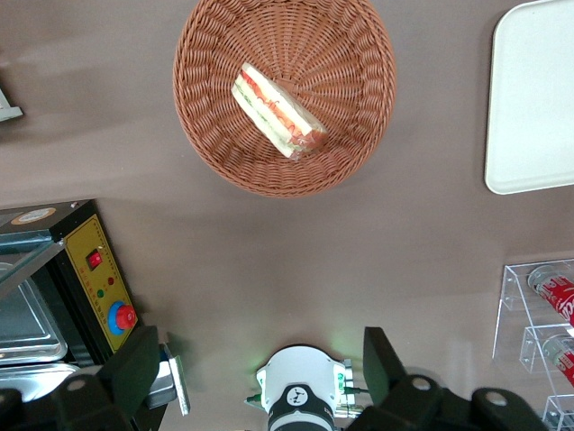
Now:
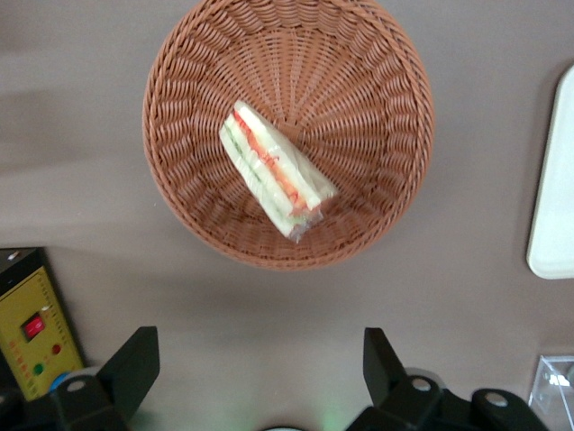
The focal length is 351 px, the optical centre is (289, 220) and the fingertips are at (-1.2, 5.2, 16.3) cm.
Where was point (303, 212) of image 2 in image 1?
[299, 138]
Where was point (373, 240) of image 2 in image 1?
[357, 166]
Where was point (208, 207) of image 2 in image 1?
[226, 152]
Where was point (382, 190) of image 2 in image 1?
[361, 128]
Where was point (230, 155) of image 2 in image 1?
[241, 106]
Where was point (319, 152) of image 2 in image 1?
[310, 101]
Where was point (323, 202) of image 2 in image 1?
[314, 131]
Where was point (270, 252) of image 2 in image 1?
[277, 184]
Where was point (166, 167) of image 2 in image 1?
[192, 119]
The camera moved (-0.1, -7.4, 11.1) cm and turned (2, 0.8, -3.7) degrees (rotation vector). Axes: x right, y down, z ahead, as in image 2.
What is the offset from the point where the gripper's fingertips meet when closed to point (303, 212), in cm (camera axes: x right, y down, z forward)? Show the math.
In image 1: (299, 138)
Lens distortion: small
Without the rotation = (299, 138) rotated by (-2, -0.8, 3.7) degrees = (299, 151)
Disparity in y = 151 − 212 = -61 px
Pixels from centre = 151 − 220 = -69 px
Depth = (focal length × move down − pixels from centre × move ahead) / disparity = (351 × (-7.4) − (-69) × 11.1) / (-61) = (-2597.4 − (-765.9)) / (-61) = -1831.5 / (-61) = 30.0 cm
Right of the camera = (x − centre x) × depth / focal length = (303 − 289) × 30.0 / 351 = 1.2 cm
Down from the camera = (y − centre y) × depth / focal length = (212 − 220) × 30.0 / 351 = -0.7 cm
Offset = (right, down, depth) − fingertips = (1.2, -0.7, 30.0) − (-1.2, 5.2, 16.3) = (2.4, -5.9, 13.7) cm
If I closed now, would that point be between the fingertips? no
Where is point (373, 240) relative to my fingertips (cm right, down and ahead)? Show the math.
In image 1: (357, 166)
Lens distortion: small
Without the rotation = (357, 166) rotated by (-2, -0.8, 3.7) degrees = (355, 183)
Disparity in y = 183 − 240 = -57 px
Pixels from centre = 183 − 220 = -37 px
Depth = (focal length × move down − pixels from centre × move ahead) / disparity = (351 × (-7.4) − (-37) × 11.1) / (-57) = (-2597.4 − (-410.7)) / (-57) = -2186.7 / (-57) = 38.4 cm
Right of the camera = (x − centre x) × depth / focal length = (373 − 289) × 38.4 / 351 = 9.2 cm
Down from the camera = (y − centre y) × depth / focal length = (240 − 220) × 38.4 / 351 = 2.2 cm
Offset = (right, down, depth) − fingertips = (9.2, 2.2, 38.4) − (-1.2, 5.2, 16.3) = (10.4, -3.0, 22.1) cm
If I closed now, would that point be between the fingertips? no
